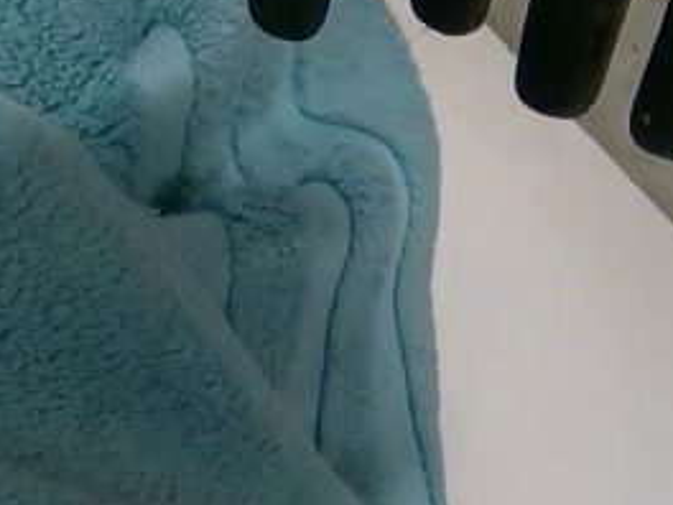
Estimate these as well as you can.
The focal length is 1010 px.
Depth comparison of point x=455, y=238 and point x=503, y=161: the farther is point x=503, y=161.
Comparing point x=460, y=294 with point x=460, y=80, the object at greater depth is point x=460, y=80.
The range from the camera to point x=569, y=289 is 20.7 in.
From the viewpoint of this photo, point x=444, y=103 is 22.9 in away.
